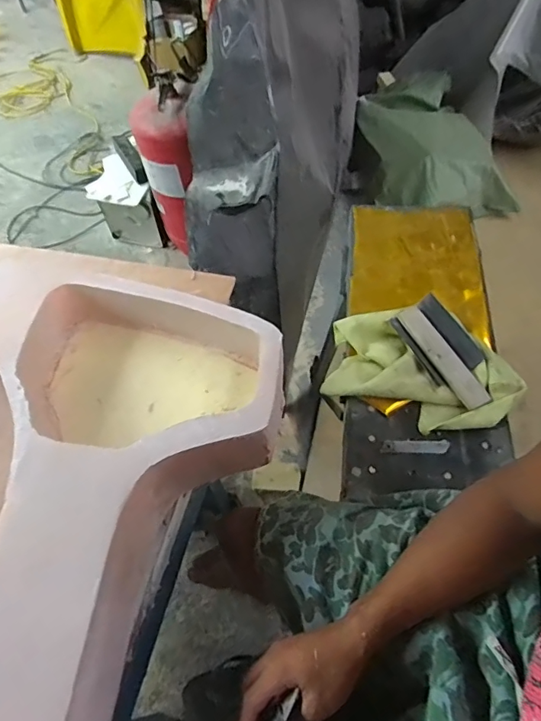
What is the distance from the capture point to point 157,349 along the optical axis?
2.260 ft

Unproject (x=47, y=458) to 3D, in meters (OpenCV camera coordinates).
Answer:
(-0.252, 0.111, 0.529)

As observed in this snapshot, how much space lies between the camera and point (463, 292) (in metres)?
0.858

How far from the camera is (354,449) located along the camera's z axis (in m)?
0.716

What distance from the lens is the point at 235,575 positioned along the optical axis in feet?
3.470

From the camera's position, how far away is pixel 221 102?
98.8cm

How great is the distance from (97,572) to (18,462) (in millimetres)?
164

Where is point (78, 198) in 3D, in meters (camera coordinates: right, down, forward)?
(-0.875, -0.738, 2.136)

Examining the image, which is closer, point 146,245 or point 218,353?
point 218,353

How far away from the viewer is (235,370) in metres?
0.670

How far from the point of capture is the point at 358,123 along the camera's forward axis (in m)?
1.957

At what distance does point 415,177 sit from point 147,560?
1.635m

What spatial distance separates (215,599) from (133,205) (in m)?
1.371

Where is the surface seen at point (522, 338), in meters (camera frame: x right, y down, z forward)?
(0.910, -0.078, 1.691)

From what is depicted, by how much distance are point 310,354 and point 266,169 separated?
0.710 metres

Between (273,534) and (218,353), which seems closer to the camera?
(273,534)

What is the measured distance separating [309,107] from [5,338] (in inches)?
44.34

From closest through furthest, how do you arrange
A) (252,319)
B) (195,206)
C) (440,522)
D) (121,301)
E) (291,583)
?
(440,522) → (291,583) → (252,319) → (121,301) → (195,206)

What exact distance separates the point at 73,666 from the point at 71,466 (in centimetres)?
19.2

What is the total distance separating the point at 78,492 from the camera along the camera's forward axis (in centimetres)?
50.7

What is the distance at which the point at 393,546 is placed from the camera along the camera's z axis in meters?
0.531

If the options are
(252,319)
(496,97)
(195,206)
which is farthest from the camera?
(496,97)

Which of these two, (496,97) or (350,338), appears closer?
(350,338)
